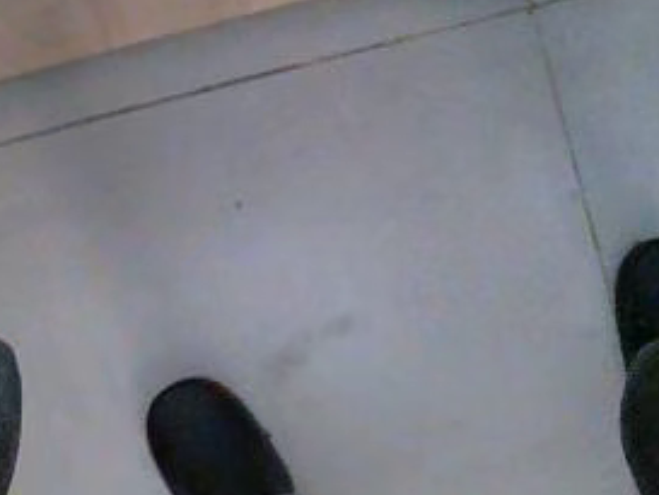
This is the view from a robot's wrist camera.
<question>How far off is pixel (68, 39) from whoever took this picture?</question>
<answer>Maybe 560 millimeters.</answer>
<question>Where along the depth axis is pixel (146, 95), counting from the camera?</question>
<answer>It's roughly 635 millimeters from the lens.</answer>
<question>What's the z-distance of pixel (37, 242) from the camera?</question>
<answer>Its depth is about 623 millimeters.</answer>
<question>2000 millimeters: is pixel (3, 167) farther than that from the camera? True or false?</question>
<answer>False</answer>
<question>Quick one: depth of pixel (611, 199)?</question>
<answer>Close to 660 millimeters.</answer>
